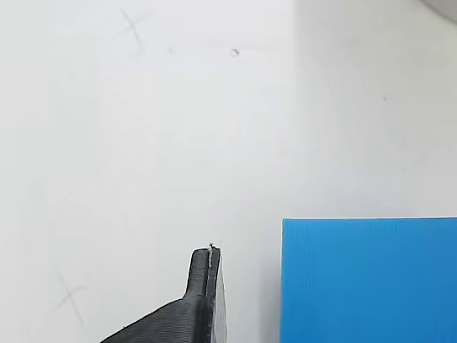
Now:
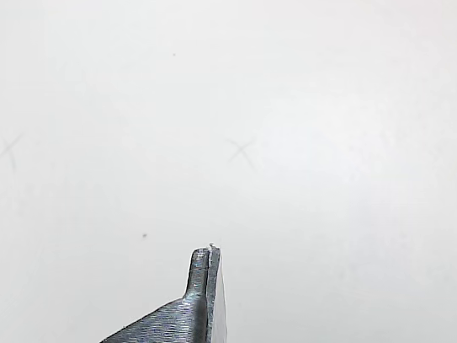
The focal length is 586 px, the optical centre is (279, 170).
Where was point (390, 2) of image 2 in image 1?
out of view
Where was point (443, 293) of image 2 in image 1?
out of view
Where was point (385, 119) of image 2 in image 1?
out of view
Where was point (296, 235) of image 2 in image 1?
out of view
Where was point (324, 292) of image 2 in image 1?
out of view
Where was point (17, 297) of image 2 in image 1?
out of view
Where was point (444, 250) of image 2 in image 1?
out of view
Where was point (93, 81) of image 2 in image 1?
out of view
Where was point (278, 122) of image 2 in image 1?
out of view
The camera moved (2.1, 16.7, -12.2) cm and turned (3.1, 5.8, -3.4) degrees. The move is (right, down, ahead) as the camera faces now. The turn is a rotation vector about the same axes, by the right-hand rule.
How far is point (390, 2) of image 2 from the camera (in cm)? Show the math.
Same point in image 1: out of view, so can't triangulate
Depth ≈ 27.4 cm
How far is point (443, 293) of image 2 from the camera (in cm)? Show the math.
Same point in image 1: out of view, so can't triangulate
Depth ≈ 22.0 cm
